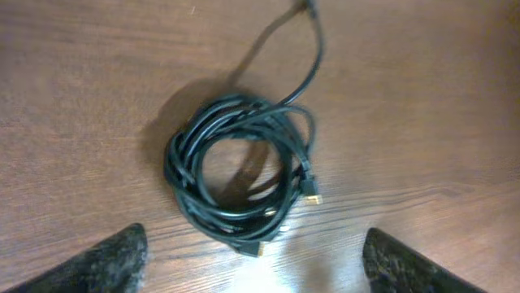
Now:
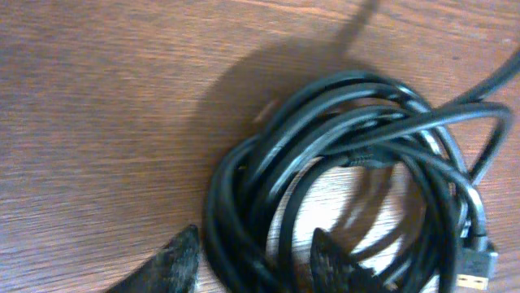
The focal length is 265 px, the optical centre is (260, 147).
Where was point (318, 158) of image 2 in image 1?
[216, 133]
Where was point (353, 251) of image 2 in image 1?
[249, 189]
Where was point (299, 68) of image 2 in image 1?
[210, 93]
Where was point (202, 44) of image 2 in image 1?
[160, 84]
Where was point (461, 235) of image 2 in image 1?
[295, 169]
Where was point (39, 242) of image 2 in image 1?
[85, 178]
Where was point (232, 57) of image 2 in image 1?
[175, 89]
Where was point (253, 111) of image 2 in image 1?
[187, 115]
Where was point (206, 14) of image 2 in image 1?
[161, 70]
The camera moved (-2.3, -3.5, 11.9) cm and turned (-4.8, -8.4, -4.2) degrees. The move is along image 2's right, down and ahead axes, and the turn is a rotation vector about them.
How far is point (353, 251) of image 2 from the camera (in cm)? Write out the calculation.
In image 1: (249, 189)
Lens distortion: small
Corrected for the turn = (249, 189) rotated by (4.8, 8.4, 4.2) degrees = (286, 167)
Disparity in y = 167 - 251 = -84 px
Pixels from centre = 167 - 147 = 20 px
Depth = (focal length * move down - pixels from centre * move ahead) / disparity = (265 * (-3.5) - 20 * 11.9) / (-84) = (-927.5 - 238) / (-84) = -1165.5 / (-84) = 13.9 cm
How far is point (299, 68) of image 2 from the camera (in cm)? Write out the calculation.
In image 1: (210, 93)
Lens distortion: small
Corrected for the turn = (210, 93) rotated by (4.8, 8.4, 4.2) degrees = (254, 68)
Disparity in x = 254 - 299 = -45 px
Pixels from centre = 254 - 260 = -6 px
Depth = (focal length * move right - pixels from centre * move ahead) / disparity = (265 * (-2.3) - (-6) * 11.9) / (-45) = (-609.5 - (-71.4)) / (-45) = -538.1 / (-45) = 12.0 cm
